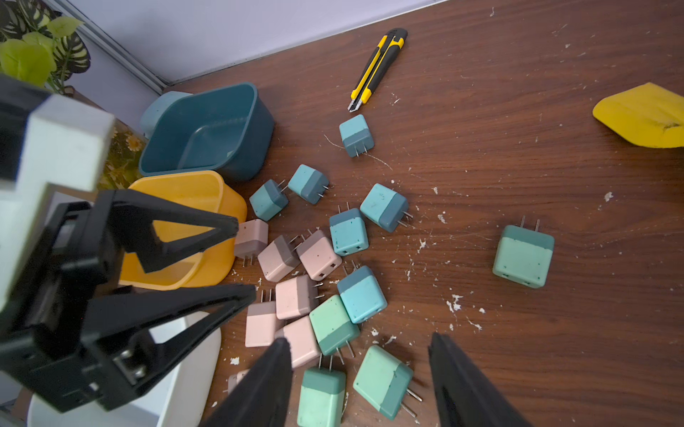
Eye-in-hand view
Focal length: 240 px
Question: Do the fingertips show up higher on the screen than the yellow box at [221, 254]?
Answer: No.

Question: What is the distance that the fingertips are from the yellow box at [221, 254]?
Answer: The fingertips are 31.3cm from the yellow box at [221, 254].

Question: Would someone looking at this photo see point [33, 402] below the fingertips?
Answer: Yes.

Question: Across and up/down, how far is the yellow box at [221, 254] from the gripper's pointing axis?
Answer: In the gripper's own frame, pointing the fingers straight at the yellow box at [221, 254] calls for a shift of 19.1cm left and 11.4cm down.

